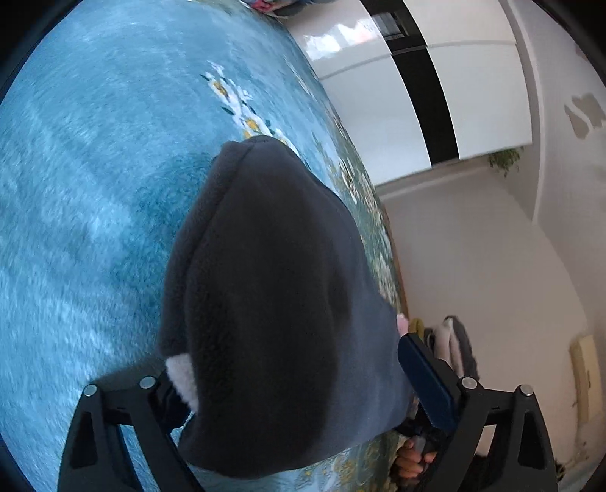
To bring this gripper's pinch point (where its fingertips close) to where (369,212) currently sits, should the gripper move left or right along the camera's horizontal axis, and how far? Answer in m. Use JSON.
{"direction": "right", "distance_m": 0.252}

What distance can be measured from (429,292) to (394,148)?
4.752 feet

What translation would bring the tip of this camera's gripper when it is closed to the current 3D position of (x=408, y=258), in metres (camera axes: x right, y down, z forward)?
(1.190, -0.129, 2.387)

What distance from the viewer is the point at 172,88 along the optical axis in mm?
131

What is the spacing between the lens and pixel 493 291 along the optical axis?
173.2cm

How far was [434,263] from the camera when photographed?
229.4cm

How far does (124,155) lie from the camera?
92 mm

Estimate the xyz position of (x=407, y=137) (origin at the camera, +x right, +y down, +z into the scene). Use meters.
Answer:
(0.791, -1.008, 1.494)

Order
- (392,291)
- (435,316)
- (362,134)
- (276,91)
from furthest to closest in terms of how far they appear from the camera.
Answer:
(435,316) > (362,134) > (392,291) > (276,91)

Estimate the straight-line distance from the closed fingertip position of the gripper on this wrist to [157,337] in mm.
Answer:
80

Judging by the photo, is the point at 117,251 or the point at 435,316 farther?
the point at 435,316

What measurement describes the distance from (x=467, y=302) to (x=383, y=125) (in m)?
1.76

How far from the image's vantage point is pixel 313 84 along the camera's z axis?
77.8 centimetres

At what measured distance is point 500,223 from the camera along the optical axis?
2021 mm

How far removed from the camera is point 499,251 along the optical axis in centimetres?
188.0

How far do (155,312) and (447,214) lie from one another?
3.16m

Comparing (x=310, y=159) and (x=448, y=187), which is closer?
(x=310, y=159)

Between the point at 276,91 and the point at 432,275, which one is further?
the point at 432,275

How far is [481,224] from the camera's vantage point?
217.7cm

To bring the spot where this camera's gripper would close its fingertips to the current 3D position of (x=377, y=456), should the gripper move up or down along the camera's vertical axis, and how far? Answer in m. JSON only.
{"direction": "down", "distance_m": 0.303}

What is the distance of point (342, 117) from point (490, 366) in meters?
2.36

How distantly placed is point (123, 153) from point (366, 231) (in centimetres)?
64.7

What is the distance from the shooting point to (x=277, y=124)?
31.5 cm

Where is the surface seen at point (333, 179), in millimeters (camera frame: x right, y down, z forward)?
(64, -201, 513)

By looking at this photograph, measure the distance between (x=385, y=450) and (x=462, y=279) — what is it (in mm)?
2212

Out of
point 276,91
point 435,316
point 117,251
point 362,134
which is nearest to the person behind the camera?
point 117,251

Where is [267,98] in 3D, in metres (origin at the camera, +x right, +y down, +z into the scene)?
(-0.064, -0.279, 0.311)
